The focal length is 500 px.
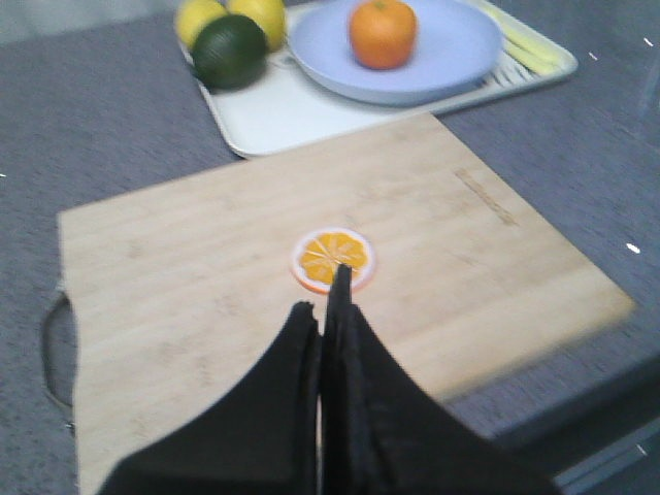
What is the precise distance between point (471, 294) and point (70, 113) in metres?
0.433

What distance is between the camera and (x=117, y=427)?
269 mm

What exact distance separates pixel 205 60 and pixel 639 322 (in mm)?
430

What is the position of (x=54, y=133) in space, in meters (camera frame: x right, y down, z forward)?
(-0.268, -0.088, 0.494)

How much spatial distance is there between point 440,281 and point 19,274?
0.297 m

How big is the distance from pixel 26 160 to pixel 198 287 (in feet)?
0.824

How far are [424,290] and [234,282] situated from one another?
4.91 inches

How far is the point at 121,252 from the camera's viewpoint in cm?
35.7

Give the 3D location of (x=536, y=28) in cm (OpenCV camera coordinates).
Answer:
(25.1, -23.9, 62.2)

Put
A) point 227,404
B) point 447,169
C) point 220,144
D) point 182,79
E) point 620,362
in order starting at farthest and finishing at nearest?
1. point 182,79
2. point 220,144
3. point 447,169
4. point 620,362
5. point 227,404

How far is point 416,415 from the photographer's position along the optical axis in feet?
0.230

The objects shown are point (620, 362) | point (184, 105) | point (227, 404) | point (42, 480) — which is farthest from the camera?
point (184, 105)

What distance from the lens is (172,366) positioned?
29.3cm

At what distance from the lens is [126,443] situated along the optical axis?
26.3 centimetres

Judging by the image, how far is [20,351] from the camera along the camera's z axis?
318 millimetres

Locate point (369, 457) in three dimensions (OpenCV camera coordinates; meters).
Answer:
(0.005, 0.028, 0.062)

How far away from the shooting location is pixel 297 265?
1.114 feet

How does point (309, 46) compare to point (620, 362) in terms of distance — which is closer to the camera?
point (620, 362)

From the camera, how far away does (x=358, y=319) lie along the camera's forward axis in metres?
0.106

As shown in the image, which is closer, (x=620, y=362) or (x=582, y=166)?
(x=620, y=362)

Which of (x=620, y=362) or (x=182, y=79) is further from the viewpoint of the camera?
(x=182, y=79)

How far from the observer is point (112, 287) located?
335mm

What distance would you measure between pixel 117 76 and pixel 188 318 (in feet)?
1.212
